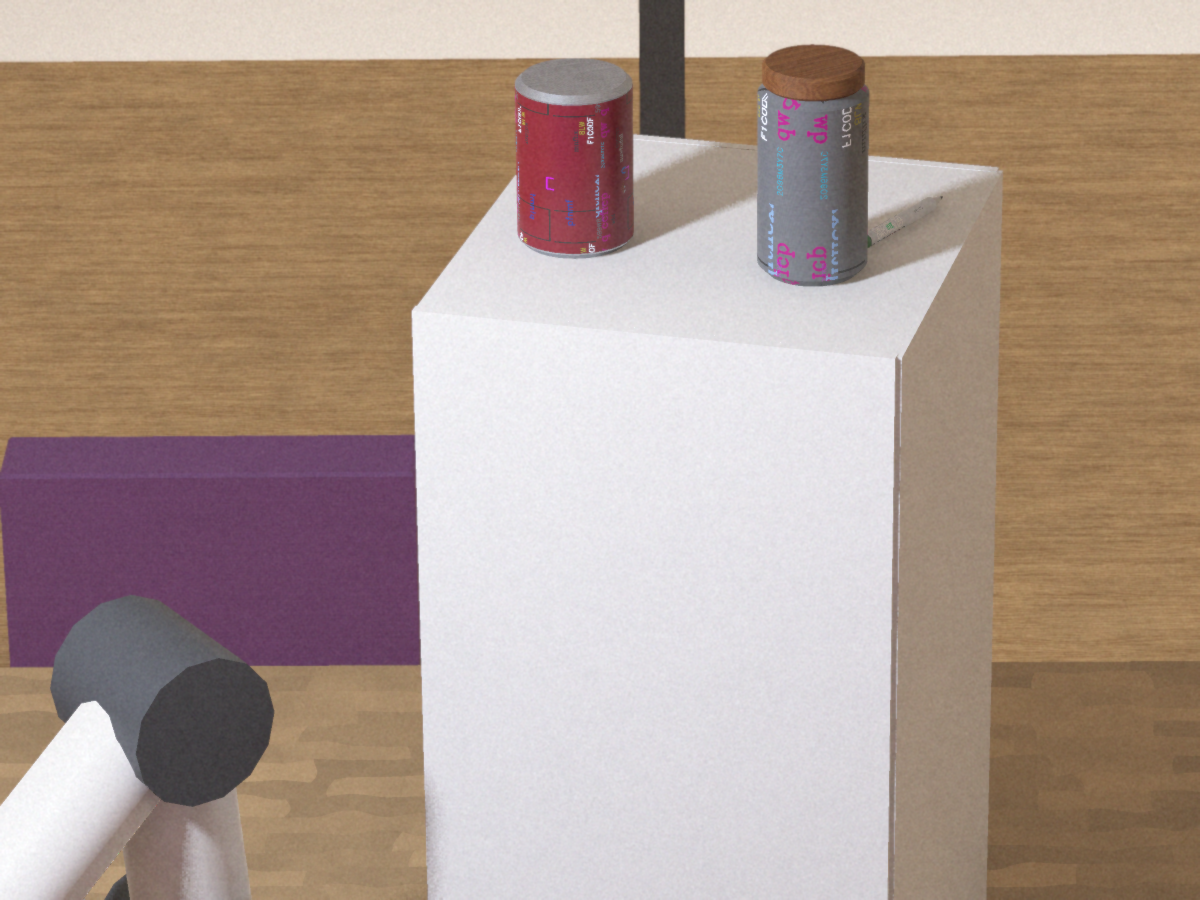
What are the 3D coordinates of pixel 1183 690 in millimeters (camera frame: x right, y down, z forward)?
(437, 180, 4089)

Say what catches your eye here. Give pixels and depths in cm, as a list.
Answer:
- jar (812, 165): 336.0 cm

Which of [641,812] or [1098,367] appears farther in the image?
[1098,367]

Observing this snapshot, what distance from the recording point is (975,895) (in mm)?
3756

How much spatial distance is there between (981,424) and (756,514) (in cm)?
27.8

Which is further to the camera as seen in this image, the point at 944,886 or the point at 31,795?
the point at 944,886

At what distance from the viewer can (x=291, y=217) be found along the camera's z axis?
714.8 cm

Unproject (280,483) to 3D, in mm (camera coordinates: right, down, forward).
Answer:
(-343, 36, 5866)

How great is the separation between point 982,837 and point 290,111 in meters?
3.865

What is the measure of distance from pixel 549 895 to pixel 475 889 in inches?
1.96

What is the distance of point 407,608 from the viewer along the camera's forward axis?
5.929 metres

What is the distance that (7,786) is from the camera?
13.026 ft

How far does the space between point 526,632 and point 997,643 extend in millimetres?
2617

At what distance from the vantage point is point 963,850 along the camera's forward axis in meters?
3.691

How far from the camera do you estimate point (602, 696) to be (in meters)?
3.449

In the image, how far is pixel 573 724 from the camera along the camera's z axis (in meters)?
3.463

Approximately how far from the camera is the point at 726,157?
3598mm

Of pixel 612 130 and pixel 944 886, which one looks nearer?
pixel 612 130
